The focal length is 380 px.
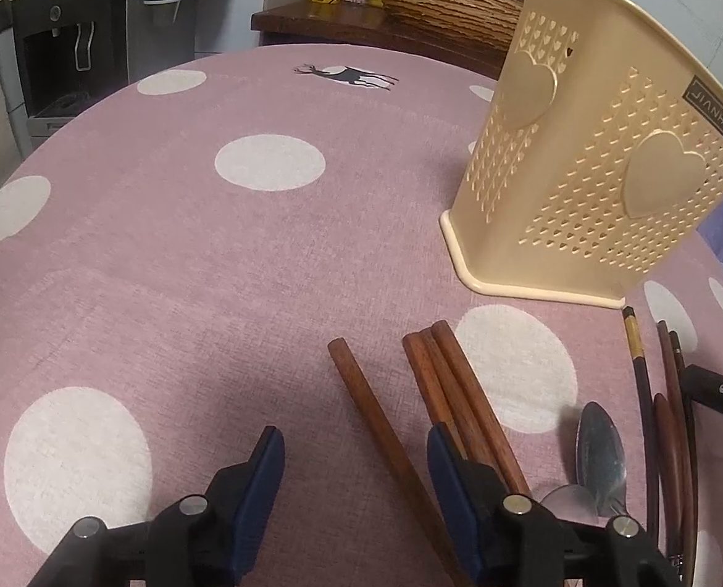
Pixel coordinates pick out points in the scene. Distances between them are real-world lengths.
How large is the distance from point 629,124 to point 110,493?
0.231m

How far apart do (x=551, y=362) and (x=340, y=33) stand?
0.686m

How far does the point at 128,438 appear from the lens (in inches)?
4.35

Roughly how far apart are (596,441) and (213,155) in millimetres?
264

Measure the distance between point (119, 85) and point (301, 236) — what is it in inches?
25.62

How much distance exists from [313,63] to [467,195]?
0.965 ft

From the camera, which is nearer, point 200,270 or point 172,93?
point 200,270

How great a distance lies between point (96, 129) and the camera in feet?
0.759

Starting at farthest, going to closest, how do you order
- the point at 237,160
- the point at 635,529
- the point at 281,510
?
the point at 237,160
the point at 281,510
the point at 635,529

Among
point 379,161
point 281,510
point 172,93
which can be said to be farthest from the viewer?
point 172,93

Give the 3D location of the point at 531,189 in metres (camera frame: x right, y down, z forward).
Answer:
(0.069, -0.044, 0.140)

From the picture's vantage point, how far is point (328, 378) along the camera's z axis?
0.469ft

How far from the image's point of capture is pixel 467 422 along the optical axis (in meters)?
0.133

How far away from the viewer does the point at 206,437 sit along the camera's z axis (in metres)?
0.118

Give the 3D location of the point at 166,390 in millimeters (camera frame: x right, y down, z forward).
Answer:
(-74, 35, 126)

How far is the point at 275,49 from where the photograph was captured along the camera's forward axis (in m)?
0.394

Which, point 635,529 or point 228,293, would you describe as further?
point 228,293

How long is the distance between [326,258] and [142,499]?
0.435 feet

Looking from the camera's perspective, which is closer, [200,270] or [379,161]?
[200,270]

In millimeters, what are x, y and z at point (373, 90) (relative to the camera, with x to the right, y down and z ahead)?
(13, -205, 342)

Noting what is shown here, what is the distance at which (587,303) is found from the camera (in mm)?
203

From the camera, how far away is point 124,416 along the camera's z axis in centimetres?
11.5

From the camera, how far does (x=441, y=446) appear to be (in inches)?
3.86
